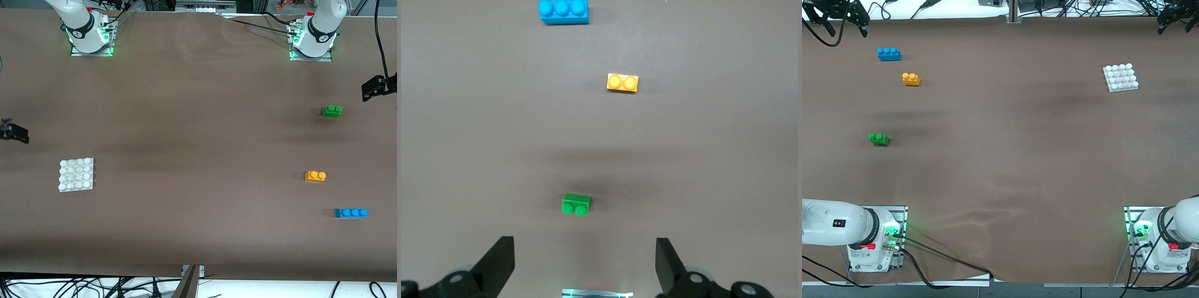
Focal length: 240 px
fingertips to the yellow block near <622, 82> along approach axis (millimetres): 357
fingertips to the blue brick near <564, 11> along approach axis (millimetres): 320
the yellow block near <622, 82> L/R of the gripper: right
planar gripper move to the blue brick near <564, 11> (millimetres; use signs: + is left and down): +62, -303
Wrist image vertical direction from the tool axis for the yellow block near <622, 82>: up
